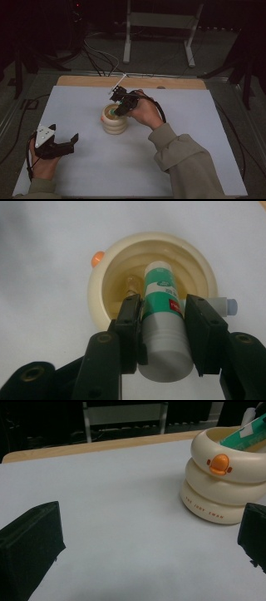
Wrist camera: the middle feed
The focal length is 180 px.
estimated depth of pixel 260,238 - 23.9 cm
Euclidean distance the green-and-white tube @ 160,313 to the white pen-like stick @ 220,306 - 3.2 cm
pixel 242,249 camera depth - 23.7 cm
